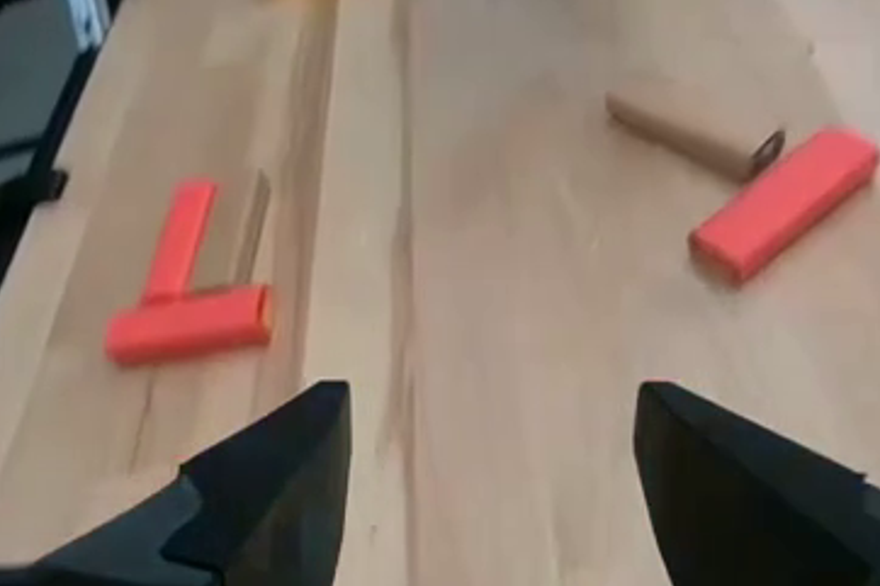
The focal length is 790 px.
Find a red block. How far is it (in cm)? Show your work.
Location: (820, 173)
Edge pixels: (765, 174), (808, 227)
Size in the image = sqrt((808 - 765)^2 + (227 - 174)^2) = 68 px
Actual size: about 2.6 cm
Distance from the camera = focal length * actual size / size in the image = 790 * 2.6 / 68 = 30.2 cm
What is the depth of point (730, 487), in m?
0.080
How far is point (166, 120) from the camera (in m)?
0.468
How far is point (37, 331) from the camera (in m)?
0.382
